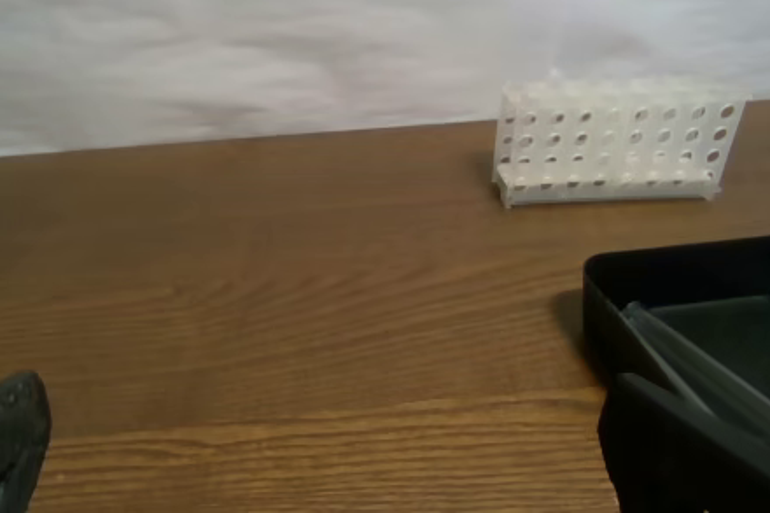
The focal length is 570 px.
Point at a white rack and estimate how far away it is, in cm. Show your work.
Pixel: (606, 139)
Endpoints: (495, 144), (731, 139)
Apparent size = √((731 - 495)² + (144 - 139)²) = 236 px
Physical size ≈ 18.9 cm
Distance from the camera = focal length × physical size / apparent size = 570 × 18.9 / 236 = 45.6 cm
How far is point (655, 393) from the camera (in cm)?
8.8
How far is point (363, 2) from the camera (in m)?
0.57
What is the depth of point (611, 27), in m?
0.60
